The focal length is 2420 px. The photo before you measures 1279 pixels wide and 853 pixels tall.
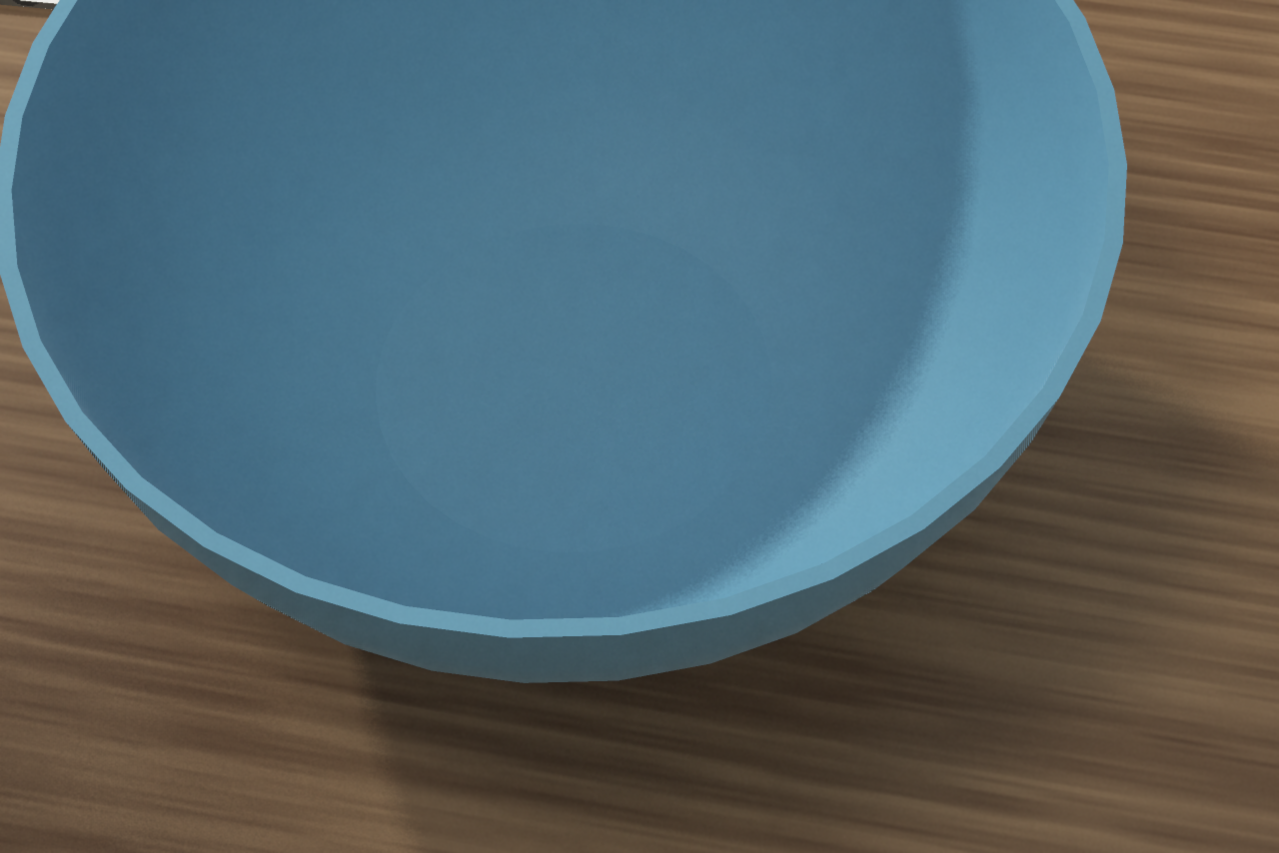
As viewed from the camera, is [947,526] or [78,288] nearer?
[947,526]

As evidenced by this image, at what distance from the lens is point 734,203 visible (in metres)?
0.49

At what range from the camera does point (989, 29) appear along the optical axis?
17.48 inches

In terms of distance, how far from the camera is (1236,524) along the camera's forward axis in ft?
1.49

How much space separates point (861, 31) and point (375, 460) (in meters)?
0.12

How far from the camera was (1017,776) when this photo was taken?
0.43 metres

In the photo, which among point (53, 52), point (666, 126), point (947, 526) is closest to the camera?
point (947, 526)

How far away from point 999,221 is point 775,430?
5.8 cm

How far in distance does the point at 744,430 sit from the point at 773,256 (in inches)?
1.57

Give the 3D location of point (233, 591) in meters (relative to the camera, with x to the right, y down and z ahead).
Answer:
(-0.075, 0.031, 0.447)

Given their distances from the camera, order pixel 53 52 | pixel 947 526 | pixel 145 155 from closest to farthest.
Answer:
pixel 947 526 → pixel 53 52 → pixel 145 155

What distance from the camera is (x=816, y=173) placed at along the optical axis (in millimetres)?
478

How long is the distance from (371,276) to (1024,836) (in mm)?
167

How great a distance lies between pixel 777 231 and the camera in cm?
48.1

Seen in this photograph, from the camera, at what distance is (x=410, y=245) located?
19.00 inches

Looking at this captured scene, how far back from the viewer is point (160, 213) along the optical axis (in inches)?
17.70

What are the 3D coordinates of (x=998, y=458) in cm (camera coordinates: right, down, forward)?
(5.5, 0.5, 37.2)

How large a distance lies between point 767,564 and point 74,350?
0.416ft

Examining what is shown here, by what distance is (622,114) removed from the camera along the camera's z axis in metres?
0.49

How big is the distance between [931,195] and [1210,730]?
112mm

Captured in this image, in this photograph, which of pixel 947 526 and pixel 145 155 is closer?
pixel 947 526

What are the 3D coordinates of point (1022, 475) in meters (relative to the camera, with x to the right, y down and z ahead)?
(0.073, 0.009, 0.460)

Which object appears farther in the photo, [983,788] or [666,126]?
[666,126]
